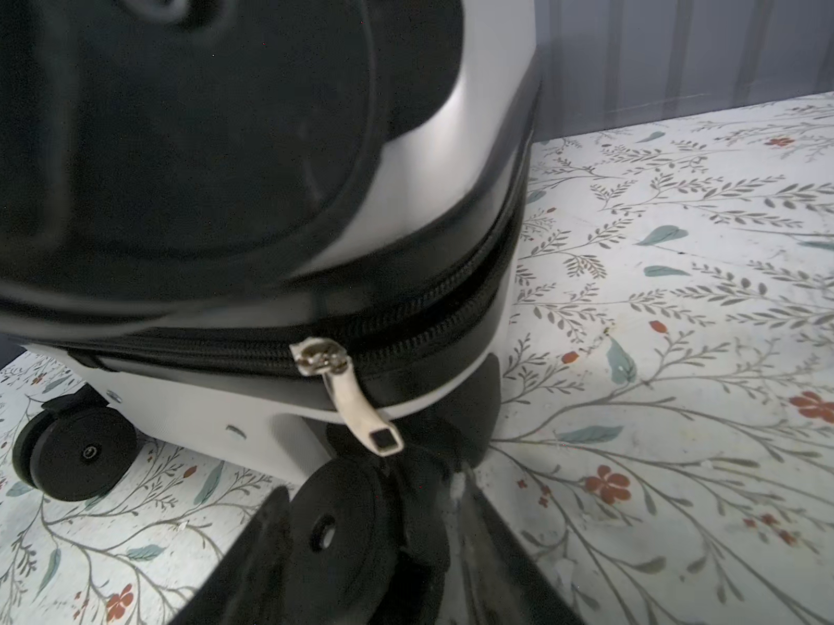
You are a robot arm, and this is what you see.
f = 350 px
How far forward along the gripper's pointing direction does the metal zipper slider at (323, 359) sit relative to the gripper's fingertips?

8 millimeters

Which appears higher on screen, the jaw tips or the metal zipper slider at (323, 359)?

the metal zipper slider at (323, 359)

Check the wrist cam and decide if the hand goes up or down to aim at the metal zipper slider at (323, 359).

up

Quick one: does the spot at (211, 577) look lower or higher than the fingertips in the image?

lower

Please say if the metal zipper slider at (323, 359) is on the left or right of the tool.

left

